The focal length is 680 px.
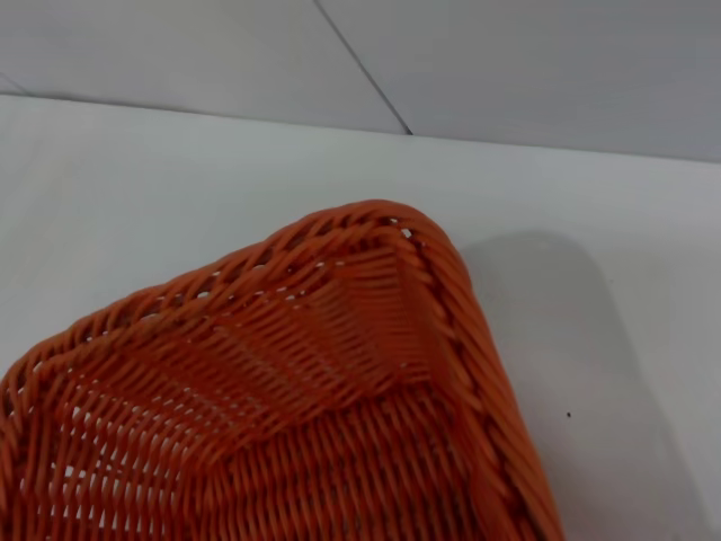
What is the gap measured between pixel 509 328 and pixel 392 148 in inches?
5.15

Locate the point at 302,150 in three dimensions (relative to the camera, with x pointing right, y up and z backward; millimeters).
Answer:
(-39, 73, -408)

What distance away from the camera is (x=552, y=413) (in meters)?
0.28

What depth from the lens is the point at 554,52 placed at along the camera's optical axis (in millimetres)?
274

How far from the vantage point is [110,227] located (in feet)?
1.46

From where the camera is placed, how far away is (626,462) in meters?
0.26

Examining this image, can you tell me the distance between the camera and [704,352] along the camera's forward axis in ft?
0.89

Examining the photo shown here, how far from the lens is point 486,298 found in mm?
318

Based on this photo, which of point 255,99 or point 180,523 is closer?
point 180,523

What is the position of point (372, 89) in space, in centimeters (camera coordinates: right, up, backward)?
(0.2, 9.4, -35.4)

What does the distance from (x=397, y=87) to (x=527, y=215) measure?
0.301 feet

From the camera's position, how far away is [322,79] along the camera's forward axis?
1.193ft

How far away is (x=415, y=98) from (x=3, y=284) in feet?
1.03

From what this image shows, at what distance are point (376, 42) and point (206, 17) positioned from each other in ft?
0.31

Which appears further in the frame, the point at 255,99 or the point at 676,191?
the point at 255,99

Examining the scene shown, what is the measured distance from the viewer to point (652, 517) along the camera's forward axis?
253mm

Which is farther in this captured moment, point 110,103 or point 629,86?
point 110,103
